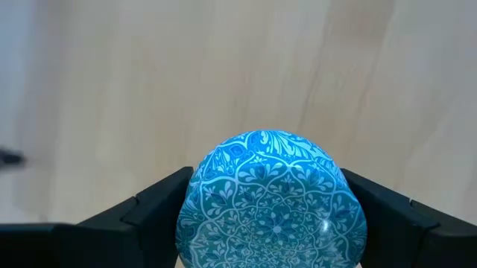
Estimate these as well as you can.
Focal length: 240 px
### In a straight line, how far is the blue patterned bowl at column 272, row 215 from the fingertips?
roughly 3.6 centimeters

